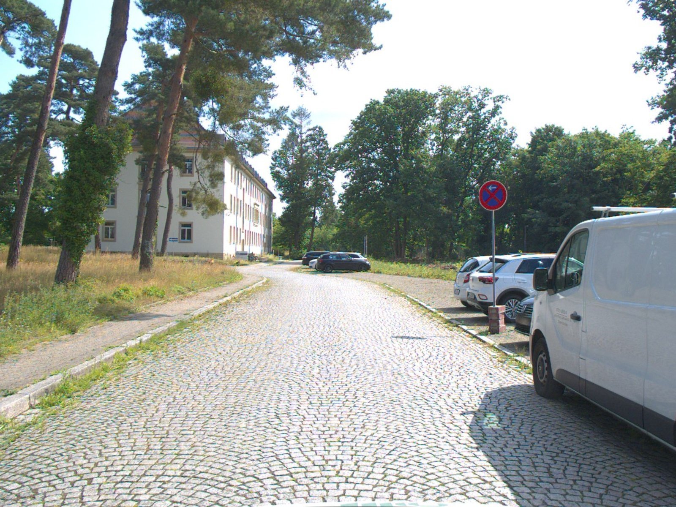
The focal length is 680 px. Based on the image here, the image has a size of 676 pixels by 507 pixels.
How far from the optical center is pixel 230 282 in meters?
31.2

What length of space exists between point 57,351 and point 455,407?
6099 millimetres

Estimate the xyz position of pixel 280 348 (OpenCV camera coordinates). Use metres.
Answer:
(-0.91, 1.44, 10.89)

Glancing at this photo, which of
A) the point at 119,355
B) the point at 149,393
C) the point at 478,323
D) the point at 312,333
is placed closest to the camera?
the point at 149,393

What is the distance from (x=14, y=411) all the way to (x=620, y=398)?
5576 mm

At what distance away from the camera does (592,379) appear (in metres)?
6.20

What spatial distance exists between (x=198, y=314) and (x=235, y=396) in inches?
367

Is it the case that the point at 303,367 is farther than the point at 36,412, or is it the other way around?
the point at 303,367

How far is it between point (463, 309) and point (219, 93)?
9.53m

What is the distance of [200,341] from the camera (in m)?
12.1

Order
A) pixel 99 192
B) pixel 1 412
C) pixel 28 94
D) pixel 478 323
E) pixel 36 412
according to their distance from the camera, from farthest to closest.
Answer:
pixel 28 94 > pixel 99 192 > pixel 478 323 > pixel 36 412 > pixel 1 412

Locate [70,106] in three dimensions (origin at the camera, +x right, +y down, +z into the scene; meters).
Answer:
(-24.53, -12.83, 63.23)

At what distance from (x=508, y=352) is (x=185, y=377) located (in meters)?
5.57

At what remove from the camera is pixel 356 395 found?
7.36 meters

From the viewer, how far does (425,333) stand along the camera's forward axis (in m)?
13.4

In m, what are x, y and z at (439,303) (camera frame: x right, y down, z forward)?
(3.17, 1.51, 21.26)

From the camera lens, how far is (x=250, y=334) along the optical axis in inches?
501

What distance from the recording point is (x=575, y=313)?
6.69 meters

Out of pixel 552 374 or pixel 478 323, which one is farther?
pixel 478 323

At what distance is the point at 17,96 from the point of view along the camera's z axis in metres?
58.8

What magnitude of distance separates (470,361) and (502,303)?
5.86 meters

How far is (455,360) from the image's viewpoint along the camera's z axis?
10214 millimetres

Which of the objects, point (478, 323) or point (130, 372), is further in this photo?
point (478, 323)
